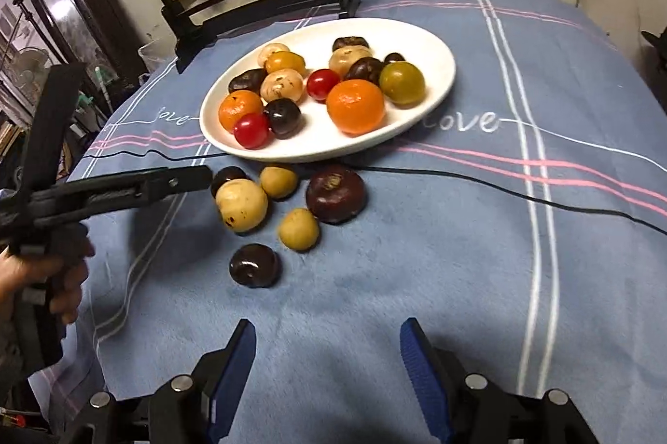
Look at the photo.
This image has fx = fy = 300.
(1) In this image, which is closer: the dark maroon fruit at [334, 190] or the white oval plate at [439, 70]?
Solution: The dark maroon fruit.
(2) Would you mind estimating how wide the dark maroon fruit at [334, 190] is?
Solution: Approx. 0.041 m.
